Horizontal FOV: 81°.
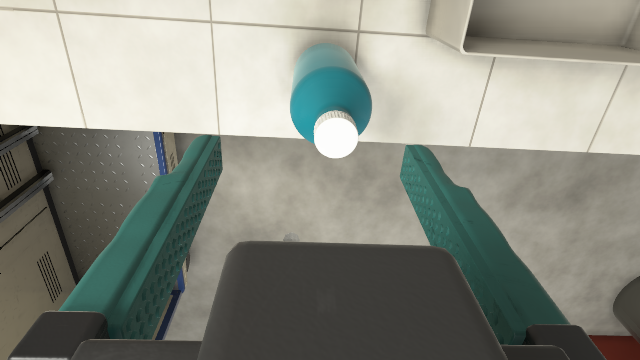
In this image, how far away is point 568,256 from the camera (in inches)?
58.71

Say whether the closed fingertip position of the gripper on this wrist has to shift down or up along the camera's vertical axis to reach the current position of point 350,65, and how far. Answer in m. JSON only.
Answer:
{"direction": "up", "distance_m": 0.131}

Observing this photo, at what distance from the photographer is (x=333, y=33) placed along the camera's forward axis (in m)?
0.566

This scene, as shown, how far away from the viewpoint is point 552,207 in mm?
1372

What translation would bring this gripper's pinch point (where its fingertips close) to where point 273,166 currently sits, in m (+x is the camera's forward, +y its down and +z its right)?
(1.086, -0.035, -0.153)

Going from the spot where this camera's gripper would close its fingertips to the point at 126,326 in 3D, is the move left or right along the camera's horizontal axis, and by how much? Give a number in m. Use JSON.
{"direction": "left", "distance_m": 0.037}

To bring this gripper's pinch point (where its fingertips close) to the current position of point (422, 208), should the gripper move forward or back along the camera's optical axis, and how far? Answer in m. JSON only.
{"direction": "back", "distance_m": 0.030}

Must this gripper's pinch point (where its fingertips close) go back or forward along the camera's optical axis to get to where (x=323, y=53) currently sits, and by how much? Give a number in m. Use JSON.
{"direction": "forward", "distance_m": 0.326}

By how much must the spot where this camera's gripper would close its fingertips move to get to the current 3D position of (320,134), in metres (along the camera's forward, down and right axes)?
(0.198, -0.034, 0.003)

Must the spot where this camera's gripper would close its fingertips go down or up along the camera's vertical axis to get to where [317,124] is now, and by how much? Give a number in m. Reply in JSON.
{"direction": "up", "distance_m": 0.045}

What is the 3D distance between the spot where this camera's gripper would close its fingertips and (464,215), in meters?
0.074

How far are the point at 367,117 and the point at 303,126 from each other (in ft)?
0.251

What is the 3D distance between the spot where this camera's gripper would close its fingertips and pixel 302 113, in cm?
26.5

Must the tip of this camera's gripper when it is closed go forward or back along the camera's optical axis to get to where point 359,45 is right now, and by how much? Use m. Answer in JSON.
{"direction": "forward", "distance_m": 0.407}

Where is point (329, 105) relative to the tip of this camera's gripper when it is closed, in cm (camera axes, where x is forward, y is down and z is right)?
(23.2, -6.9, 1.3)

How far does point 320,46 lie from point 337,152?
236 millimetres

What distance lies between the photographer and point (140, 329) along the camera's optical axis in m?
0.084

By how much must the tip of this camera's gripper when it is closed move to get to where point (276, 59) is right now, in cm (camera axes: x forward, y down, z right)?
(41.4, -17.7, -6.5)

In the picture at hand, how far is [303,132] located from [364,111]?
0.076 metres

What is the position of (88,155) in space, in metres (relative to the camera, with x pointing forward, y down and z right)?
(1.040, -0.068, -0.645)
